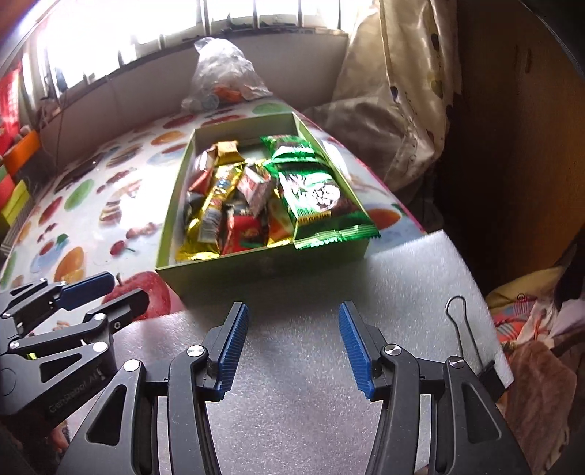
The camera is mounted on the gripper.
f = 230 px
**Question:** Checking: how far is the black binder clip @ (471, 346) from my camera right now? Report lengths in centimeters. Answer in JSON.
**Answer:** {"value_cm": 10.7}

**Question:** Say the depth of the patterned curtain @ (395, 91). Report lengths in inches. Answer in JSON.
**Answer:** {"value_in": 16.4}

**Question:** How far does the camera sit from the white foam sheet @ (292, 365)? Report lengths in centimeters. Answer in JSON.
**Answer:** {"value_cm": 11.9}

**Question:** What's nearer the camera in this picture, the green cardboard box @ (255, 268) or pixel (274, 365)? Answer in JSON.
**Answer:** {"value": "pixel (274, 365)"}

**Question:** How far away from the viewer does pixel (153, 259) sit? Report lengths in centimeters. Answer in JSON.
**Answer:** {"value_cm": 17.5}

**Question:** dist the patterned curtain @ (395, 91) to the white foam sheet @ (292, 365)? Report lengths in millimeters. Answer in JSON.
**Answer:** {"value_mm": 607}

